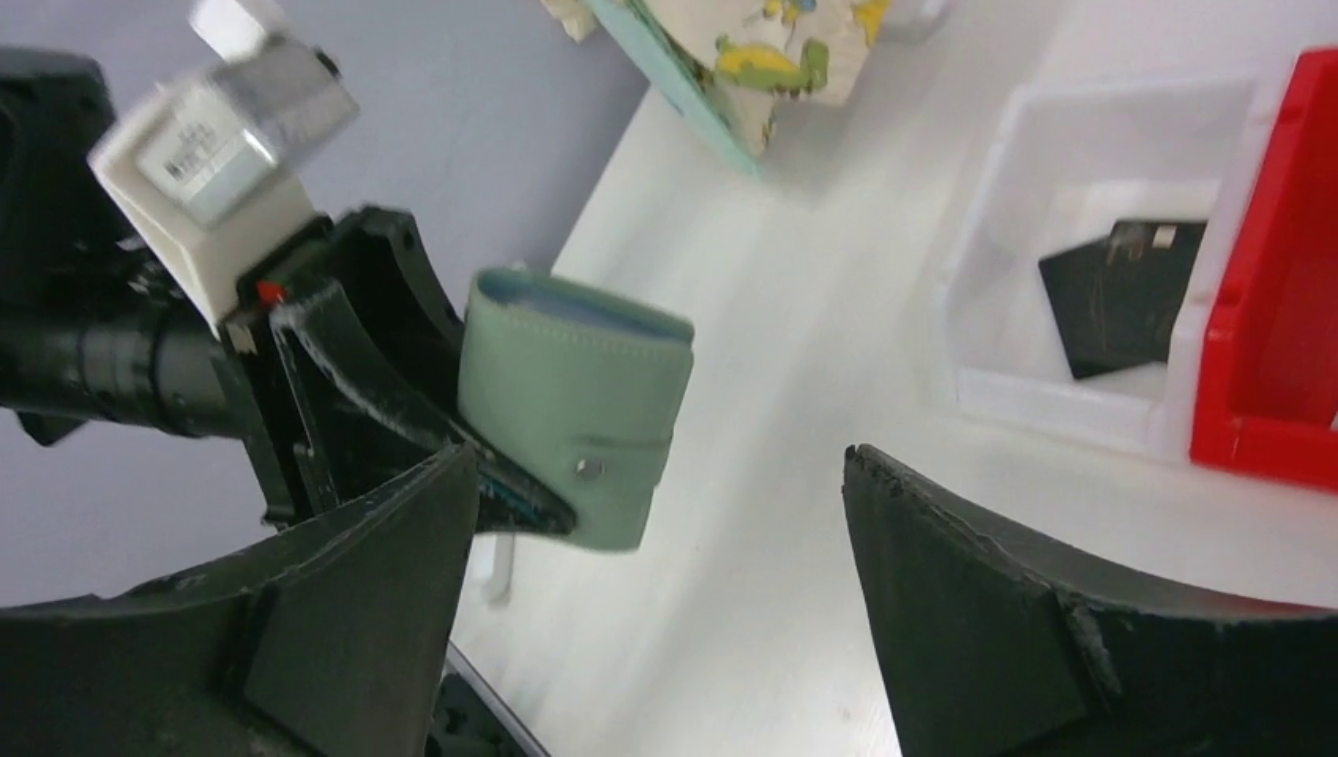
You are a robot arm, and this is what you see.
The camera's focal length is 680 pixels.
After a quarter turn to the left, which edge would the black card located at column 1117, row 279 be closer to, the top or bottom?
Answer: top
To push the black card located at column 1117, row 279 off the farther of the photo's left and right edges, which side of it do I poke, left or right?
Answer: right
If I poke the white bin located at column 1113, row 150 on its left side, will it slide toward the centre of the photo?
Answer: no
